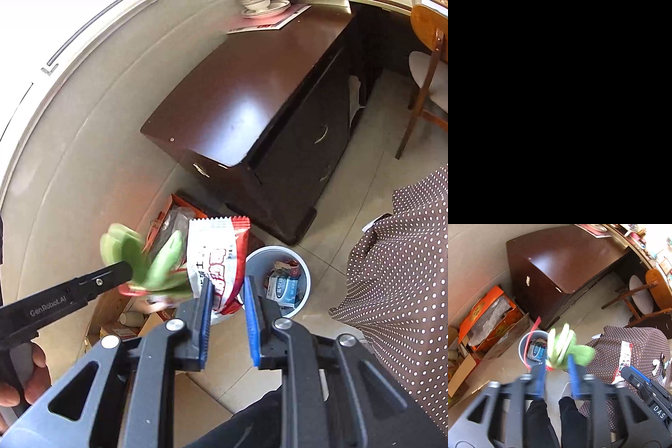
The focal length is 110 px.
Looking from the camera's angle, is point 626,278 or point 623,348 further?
point 626,278

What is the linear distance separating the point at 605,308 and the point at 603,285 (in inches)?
13.61

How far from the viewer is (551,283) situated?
0.324m

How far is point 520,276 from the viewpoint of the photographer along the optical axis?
44.4cm

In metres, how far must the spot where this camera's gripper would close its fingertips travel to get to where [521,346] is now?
0.568

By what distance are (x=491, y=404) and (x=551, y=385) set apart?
0.919m

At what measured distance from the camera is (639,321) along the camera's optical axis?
89.6 cm

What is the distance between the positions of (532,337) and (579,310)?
1.843 feet

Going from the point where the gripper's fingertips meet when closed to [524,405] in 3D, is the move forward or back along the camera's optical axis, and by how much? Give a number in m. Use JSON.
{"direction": "back", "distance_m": 0.075}

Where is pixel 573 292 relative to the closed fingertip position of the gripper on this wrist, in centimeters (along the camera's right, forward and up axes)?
(4.7, 19.1, 17.1)

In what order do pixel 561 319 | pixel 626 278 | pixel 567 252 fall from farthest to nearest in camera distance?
pixel 626 278
pixel 561 319
pixel 567 252

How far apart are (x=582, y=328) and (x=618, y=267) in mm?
1181

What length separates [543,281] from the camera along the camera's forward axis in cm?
34.6

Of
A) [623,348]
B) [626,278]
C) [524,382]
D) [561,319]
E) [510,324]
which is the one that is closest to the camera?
[524,382]

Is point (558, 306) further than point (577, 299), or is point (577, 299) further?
point (577, 299)

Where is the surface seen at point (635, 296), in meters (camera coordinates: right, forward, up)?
(0.746, 0.802, 0.382)

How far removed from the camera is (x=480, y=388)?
696mm

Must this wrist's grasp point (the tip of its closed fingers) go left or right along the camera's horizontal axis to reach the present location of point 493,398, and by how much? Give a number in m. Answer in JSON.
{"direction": "left", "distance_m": 0.043}

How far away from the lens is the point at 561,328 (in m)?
0.972

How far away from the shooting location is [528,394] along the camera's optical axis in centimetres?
7.0

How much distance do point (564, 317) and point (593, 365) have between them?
601mm

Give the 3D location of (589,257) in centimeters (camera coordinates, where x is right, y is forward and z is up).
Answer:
(14.1, 38.1, 36.1)

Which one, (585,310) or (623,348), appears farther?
(585,310)

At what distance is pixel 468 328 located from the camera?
367 millimetres

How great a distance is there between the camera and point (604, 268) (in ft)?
1.310

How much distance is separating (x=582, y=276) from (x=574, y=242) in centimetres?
25.1

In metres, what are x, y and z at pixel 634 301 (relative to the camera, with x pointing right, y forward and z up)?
(0.728, 0.810, 0.322)
